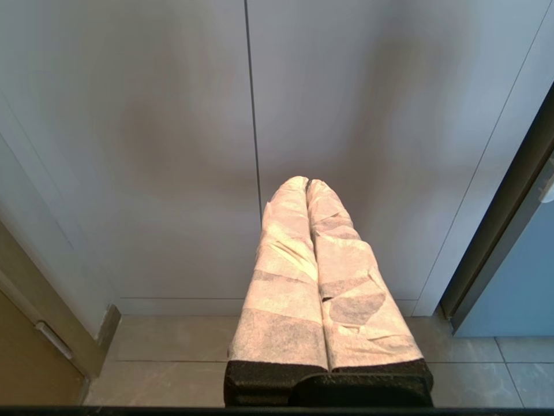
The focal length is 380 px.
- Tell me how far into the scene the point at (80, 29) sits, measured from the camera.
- 59.9 centimetres
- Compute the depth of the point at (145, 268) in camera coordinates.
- 107.5 centimetres
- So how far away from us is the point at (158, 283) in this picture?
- 113.0 centimetres
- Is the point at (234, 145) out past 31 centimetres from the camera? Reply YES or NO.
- YES
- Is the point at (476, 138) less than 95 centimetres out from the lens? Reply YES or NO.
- YES
